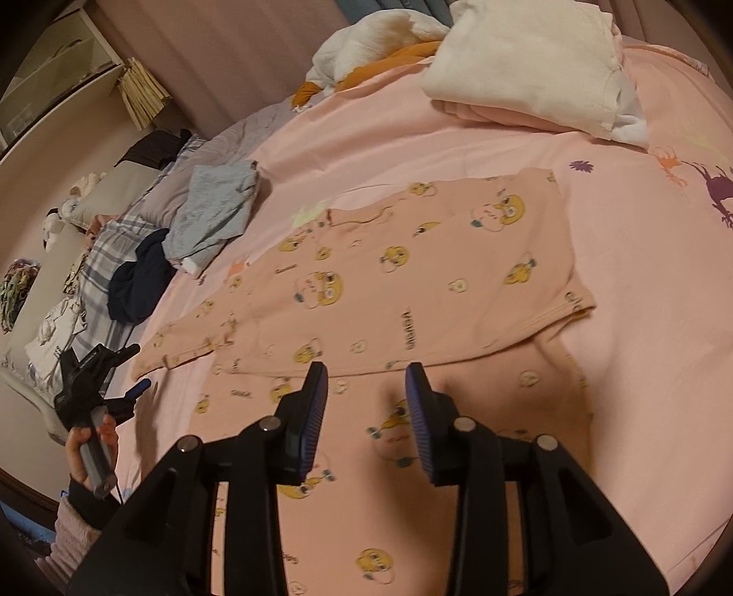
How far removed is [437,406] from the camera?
8.7 centimetres

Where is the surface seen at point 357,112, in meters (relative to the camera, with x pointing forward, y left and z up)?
(0.361, 0.014, 0.291)

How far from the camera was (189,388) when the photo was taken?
26.8 cm

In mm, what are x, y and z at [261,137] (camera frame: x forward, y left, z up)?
(743, 339, 525)

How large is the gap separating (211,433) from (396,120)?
1.394 ft

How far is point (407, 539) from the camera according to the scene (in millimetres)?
99

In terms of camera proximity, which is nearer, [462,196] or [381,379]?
[381,379]

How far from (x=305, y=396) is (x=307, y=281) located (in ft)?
0.576

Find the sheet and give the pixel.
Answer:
(642, 367)

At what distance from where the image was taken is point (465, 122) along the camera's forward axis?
29.6 cm

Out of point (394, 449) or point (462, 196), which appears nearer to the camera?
point (394, 449)

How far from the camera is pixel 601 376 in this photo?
0.102 m

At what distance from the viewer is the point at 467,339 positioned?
0.491 ft

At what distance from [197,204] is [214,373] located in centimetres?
41.3

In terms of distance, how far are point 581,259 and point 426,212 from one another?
0.139 m

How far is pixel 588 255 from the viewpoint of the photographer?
13.9cm

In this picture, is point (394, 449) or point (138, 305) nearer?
point (394, 449)

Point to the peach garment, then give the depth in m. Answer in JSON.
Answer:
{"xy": [403, 294], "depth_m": 0.199}

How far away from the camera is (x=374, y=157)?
35.5 centimetres
